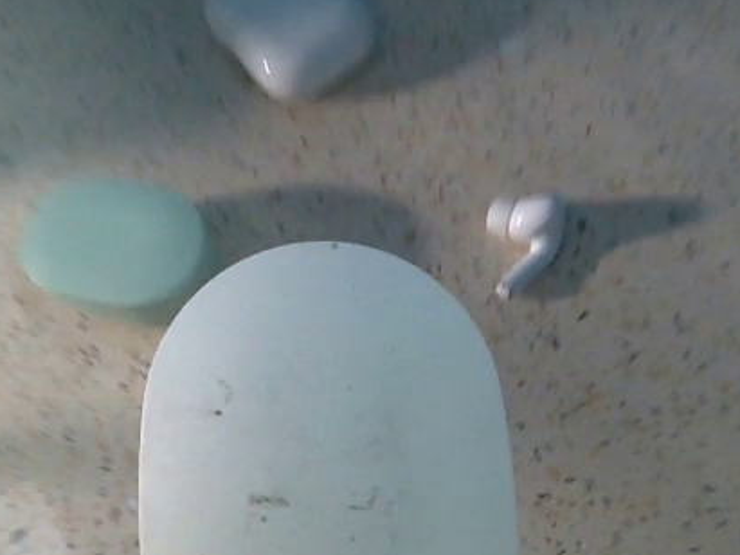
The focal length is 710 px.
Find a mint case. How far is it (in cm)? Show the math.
Location: (114, 244)
Edges: (28, 228), (213, 267)
Span in pixels = √((213 − 28)² + (267 − 228)²) = 189 px
True span ≈ 5.7 cm
Distance = focal length × true span / span in pixels = 710 × 5.7 / 189 = 21.4 cm
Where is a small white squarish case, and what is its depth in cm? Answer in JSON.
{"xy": [287, 40], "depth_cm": 22.7}
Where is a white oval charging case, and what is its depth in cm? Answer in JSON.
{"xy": [326, 496], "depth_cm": 7.1}
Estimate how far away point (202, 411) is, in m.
0.074
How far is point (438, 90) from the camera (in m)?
0.237
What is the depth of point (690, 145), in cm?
21.6
